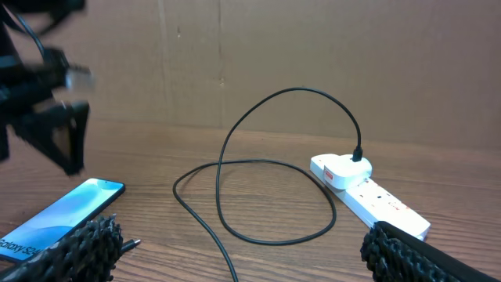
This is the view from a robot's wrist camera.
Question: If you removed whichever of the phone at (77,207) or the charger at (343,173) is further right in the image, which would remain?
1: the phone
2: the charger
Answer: 1

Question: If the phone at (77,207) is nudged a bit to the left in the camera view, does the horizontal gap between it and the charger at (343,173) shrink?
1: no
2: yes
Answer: 1

